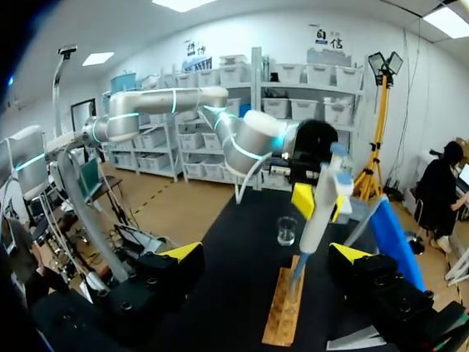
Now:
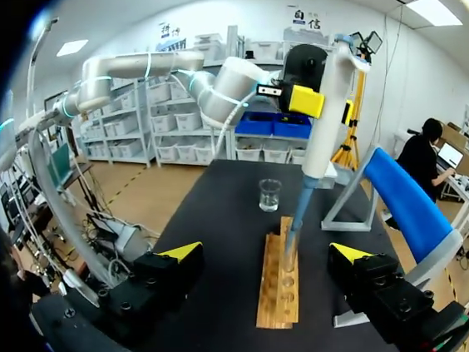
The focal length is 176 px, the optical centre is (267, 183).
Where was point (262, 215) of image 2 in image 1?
[279, 248]
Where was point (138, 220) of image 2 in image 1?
[163, 232]
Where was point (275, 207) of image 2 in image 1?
[291, 242]
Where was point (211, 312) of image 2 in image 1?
[227, 327]
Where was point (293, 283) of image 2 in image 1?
[294, 312]
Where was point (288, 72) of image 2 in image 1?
[298, 149]
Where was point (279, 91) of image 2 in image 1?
[288, 171]
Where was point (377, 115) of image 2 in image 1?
[401, 136]
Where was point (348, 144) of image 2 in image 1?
[370, 168]
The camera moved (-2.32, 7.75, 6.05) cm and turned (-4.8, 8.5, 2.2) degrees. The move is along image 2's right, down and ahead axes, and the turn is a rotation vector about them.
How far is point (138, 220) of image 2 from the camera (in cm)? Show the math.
In image 1: (163, 232)
Lens distortion: too large to triangulate
Depth by eye ≈ 139.7 cm
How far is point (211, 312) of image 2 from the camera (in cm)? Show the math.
In image 1: (227, 327)
Lens distortion: too large to triangulate
Depth by eye ≈ 26.9 cm
